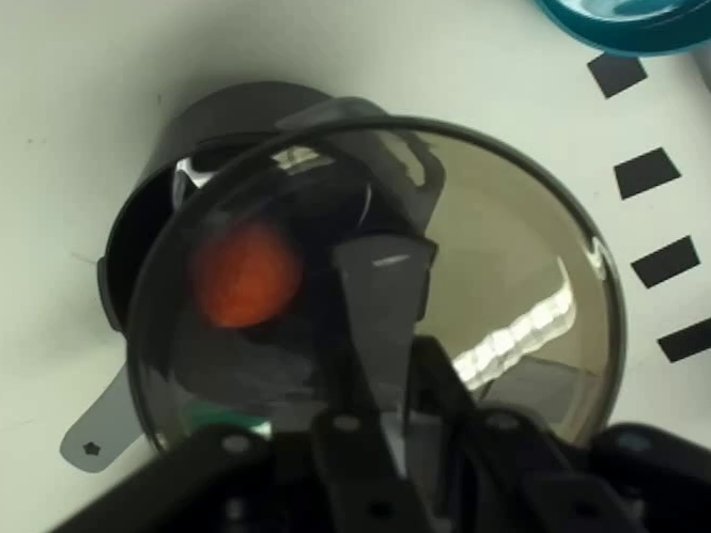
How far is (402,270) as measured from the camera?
170mm

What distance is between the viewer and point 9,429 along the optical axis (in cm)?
40.5

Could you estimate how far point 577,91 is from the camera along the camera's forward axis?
13.99 inches

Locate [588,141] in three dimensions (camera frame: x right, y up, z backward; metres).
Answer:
(0.100, 0.055, -0.368)

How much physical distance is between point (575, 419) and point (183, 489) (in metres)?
0.111

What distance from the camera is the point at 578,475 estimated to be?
11.1 centimetres

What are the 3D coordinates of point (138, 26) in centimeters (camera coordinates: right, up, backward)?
(-8.9, 9.9, -31.4)

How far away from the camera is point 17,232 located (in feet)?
1.149

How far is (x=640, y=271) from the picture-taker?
0.405 m

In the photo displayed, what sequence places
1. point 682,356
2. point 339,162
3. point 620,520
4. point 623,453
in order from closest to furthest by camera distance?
point 620,520 → point 623,453 → point 339,162 → point 682,356

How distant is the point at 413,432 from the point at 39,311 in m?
0.270

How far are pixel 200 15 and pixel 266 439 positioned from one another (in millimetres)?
239

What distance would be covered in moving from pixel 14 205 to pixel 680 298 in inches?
12.78

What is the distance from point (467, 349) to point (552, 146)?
8.22 inches

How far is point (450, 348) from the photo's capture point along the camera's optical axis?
17.9 cm

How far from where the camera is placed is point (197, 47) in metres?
0.322

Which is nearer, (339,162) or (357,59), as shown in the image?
(339,162)

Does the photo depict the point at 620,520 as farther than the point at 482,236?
No

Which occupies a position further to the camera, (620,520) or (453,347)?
(453,347)

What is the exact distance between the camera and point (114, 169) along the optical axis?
0.343 m

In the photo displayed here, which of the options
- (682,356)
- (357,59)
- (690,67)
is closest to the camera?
(357,59)

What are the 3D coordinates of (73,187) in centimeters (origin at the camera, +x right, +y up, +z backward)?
(-12.8, 3.6, -34.3)

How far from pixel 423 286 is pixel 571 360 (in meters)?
0.041
